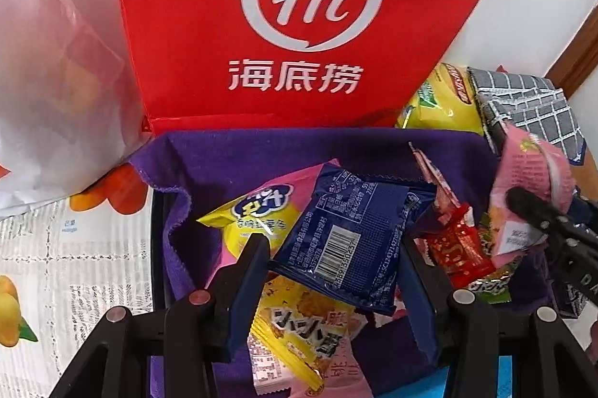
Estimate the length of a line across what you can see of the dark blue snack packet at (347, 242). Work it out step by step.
True span ~ 5.1 cm
Edge pixels: (328, 295), (371, 177)
Apparent span = sqrt((371 - 328)**2 + (295 - 177)**2) = 126 px
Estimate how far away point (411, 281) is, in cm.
8.9
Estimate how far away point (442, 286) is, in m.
0.08
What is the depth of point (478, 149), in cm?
30.1
